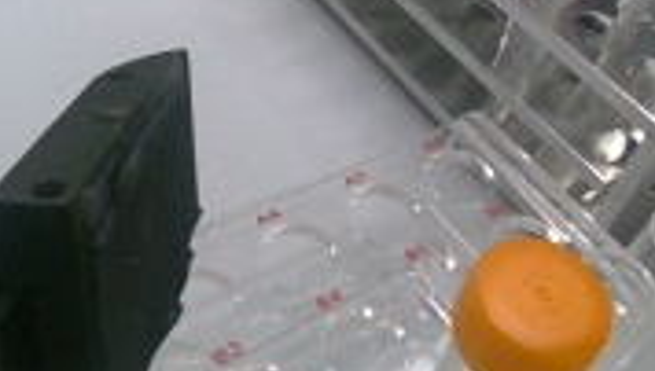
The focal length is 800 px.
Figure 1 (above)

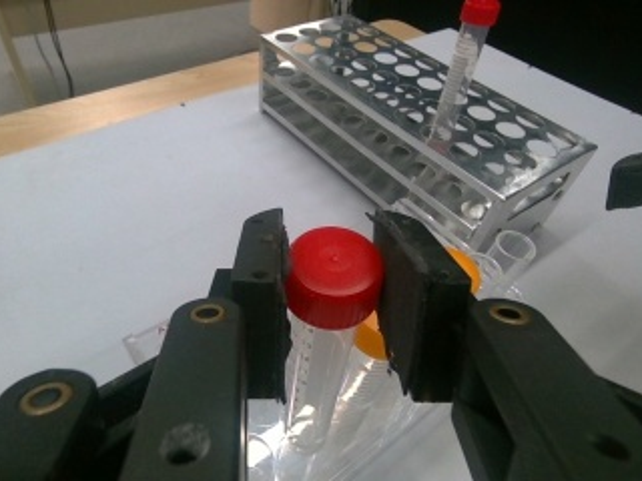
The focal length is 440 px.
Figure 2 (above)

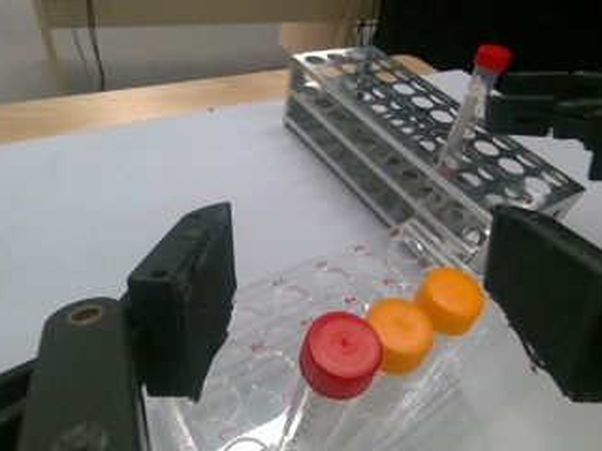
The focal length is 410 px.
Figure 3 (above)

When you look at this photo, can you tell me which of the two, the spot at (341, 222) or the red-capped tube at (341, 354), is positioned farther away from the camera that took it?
The spot at (341, 222)

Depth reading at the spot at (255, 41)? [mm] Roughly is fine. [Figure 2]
Roughly 2174 mm

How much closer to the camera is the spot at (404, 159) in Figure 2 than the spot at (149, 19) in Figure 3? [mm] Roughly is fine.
1128 mm

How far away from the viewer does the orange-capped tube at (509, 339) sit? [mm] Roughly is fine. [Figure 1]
Roughly 108 mm

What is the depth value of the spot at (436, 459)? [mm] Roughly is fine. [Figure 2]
Roughly 216 mm

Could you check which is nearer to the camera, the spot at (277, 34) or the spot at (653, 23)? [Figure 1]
The spot at (653, 23)

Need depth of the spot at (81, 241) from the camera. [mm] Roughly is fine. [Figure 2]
Roughly 281 mm

